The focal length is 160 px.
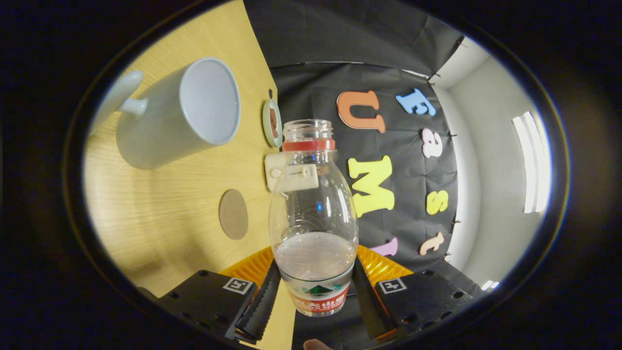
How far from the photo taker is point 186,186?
148mm

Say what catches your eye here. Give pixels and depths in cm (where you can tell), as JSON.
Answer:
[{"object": "wooden table", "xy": [160, 228]}, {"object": "round brown coaster", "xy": [233, 214], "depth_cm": 25.4}, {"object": "pale blue-grey mug", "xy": [182, 114]}, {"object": "clear plastic bottle", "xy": [313, 209]}, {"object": "small green dish", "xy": [272, 122]}]

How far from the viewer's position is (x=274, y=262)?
0.103 m

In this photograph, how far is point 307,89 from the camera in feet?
2.711

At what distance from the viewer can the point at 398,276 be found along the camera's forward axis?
7.1 cm

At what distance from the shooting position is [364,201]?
84.7 cm

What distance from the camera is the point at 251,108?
0.400m

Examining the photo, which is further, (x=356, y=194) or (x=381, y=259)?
(x=356, y=194)

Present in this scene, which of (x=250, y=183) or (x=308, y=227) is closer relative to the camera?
(x=308, y=227)

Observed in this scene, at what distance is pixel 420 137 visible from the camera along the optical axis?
3.032 feet

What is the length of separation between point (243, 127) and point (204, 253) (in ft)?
1.078

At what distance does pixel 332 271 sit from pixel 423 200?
1.100m

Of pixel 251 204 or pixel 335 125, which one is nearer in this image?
pixel 251 204

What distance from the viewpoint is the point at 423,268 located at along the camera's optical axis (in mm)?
905

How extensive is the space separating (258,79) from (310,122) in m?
0.585

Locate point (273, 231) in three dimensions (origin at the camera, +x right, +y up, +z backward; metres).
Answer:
(-0.027, -0.037, -0.095)

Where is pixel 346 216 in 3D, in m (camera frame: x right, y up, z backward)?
(0.019, -0.024, -0.093)
